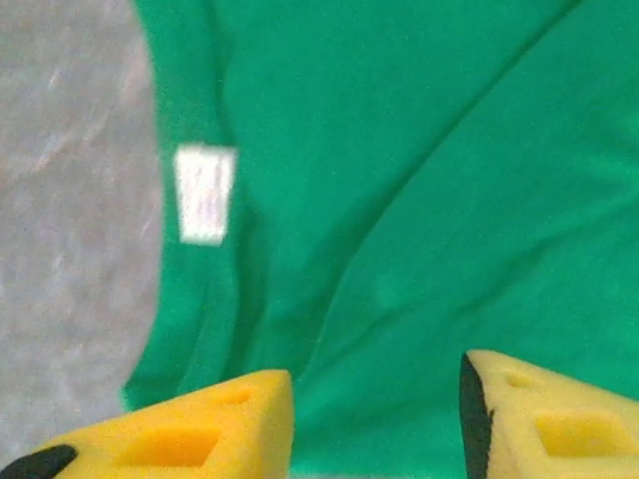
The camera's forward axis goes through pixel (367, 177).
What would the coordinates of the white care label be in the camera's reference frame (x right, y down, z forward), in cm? [-5.6, -0.3, 18.9]
